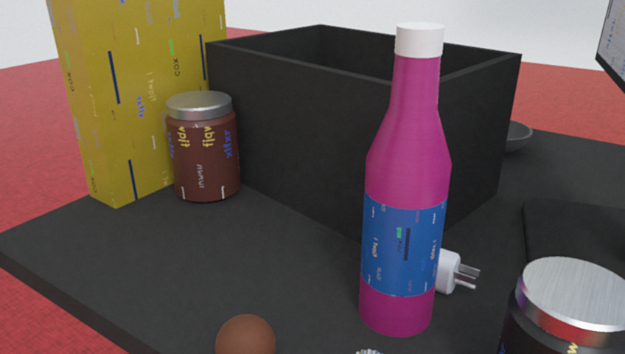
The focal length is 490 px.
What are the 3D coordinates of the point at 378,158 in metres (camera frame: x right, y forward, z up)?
(0.045, 0.331, 0.012)

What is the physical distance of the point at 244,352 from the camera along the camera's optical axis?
0.323 meters

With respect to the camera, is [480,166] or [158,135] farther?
[158,135]

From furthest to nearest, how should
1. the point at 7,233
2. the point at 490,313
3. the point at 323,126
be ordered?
the point at 7,233 > the point at 323,126 > the point at 490,313

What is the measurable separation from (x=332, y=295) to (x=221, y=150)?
21.8 centimetres

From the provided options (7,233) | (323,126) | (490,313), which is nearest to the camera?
(490,313)

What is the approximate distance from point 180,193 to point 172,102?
0.107 meters

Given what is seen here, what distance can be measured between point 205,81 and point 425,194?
387mm

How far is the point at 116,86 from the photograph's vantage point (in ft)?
1.712

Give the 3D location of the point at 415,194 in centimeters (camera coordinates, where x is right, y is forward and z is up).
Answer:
(6.9, 32.5, -1.2)

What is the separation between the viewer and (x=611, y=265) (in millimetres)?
447

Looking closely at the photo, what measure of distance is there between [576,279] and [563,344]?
4.3cm

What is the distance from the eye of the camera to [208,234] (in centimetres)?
51.3

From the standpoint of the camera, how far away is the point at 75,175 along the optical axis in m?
2.384

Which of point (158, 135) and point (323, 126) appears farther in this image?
point (158, 135)

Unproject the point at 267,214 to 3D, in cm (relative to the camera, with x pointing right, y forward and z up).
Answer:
(-5.1, 55.2, -4.2)

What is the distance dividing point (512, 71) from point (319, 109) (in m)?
0.213

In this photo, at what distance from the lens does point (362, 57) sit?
0.661 metres

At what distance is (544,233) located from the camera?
49.6 cm

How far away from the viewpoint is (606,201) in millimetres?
576

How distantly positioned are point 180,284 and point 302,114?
0.203 meters

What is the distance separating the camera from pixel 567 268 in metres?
0.293
